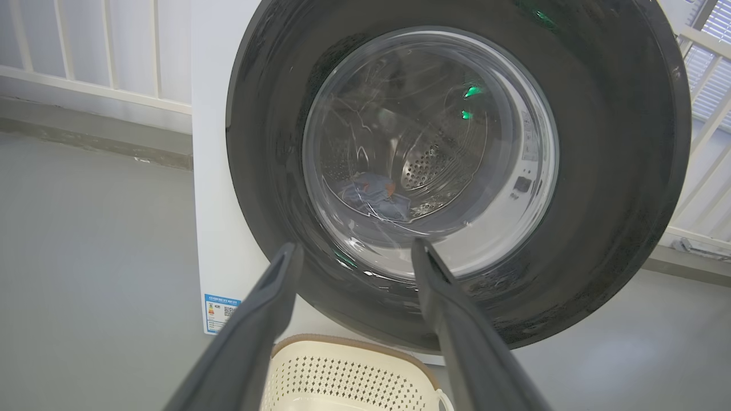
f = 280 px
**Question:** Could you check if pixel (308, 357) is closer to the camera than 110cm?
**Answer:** Yes

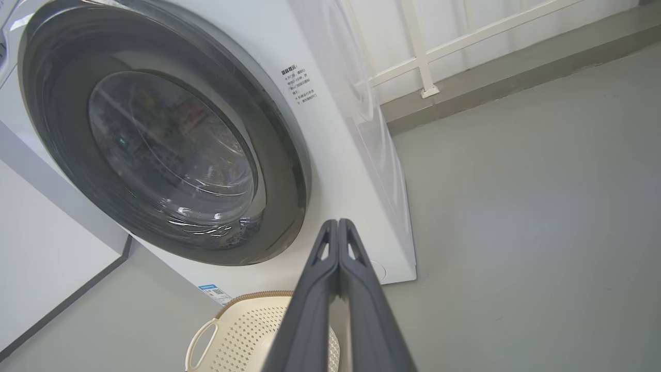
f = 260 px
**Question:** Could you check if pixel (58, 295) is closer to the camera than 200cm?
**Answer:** Yes

